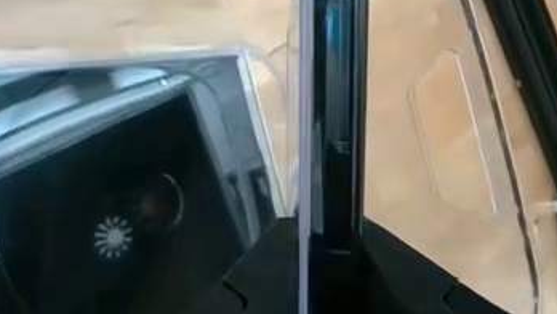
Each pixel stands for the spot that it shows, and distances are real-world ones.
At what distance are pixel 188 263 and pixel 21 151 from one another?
0.287 feet

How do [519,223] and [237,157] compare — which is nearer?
[237,157]

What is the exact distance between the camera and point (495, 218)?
42.0 centimetres

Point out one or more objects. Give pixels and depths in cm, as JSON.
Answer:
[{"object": "dark case", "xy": [332, 143], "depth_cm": 8.4}]

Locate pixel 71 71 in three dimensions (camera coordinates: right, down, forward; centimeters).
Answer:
(-9.0, -3.7, 21.8)

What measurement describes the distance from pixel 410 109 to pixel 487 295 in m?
0.150

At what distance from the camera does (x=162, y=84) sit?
0.807 ft

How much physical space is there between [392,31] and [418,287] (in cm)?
32.7

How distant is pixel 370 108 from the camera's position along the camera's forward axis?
0.345 m

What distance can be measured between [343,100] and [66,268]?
16.1 centimetres

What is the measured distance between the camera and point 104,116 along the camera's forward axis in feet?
0.734

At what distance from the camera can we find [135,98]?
23.6 cm

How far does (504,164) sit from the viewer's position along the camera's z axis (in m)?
0.445

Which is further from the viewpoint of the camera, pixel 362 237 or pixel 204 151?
pixel 204 151

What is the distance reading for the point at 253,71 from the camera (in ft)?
0.935

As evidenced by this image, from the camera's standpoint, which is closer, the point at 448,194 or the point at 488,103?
the point at 448,194

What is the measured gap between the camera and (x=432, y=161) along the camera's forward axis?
379 mm

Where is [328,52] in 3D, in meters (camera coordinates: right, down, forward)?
(0.008, -0.017, 0.082)
